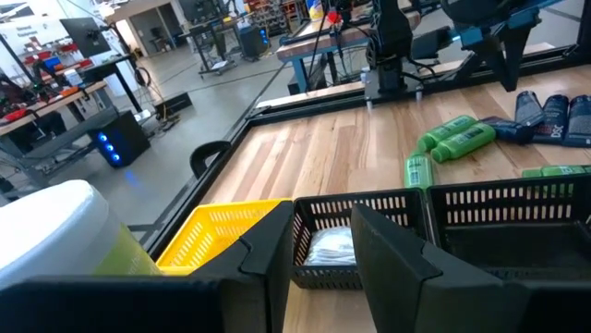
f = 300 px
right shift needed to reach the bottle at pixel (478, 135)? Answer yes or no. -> yes
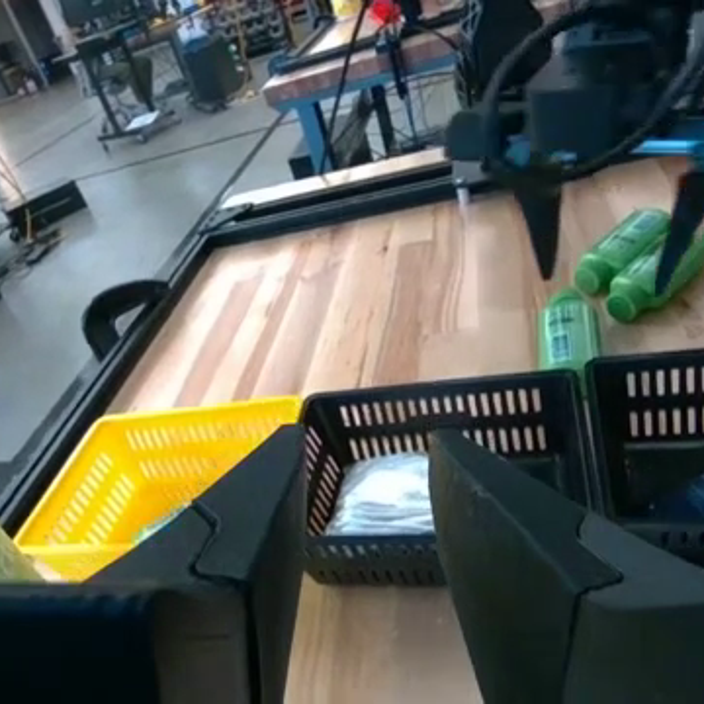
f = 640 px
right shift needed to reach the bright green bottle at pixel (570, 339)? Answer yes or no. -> yes
